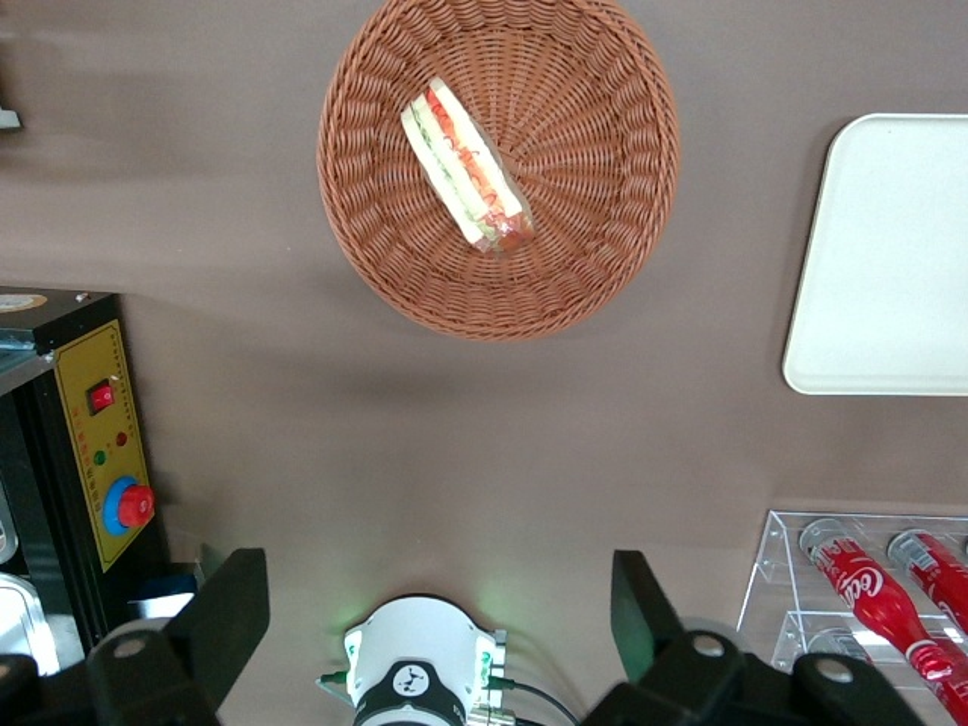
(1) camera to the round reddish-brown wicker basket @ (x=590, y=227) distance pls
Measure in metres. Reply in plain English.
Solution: Along the camera's viewing axis, the round reddish-brown wicker basket @ (x=590, y=227) is 0.538 metres out.
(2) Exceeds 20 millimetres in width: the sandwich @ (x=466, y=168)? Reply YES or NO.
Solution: YES.
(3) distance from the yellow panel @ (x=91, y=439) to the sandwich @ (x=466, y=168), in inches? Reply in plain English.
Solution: Measured point to point, the yellow panel @ (x=91, y=439) and the sandwich @ (x=466, y=168) are 16.6 inches apart.
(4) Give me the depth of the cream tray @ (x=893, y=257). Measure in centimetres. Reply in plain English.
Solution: The camera sees the cream tray @ (x=893, y=257) at a depth of 55.7 centimetres.
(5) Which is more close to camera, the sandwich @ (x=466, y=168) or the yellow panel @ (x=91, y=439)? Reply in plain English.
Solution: Between the sandwich @ (x=466, y=168) and the yellow panel @ (x=91, y=439), the lens is nearest to the sandwich.
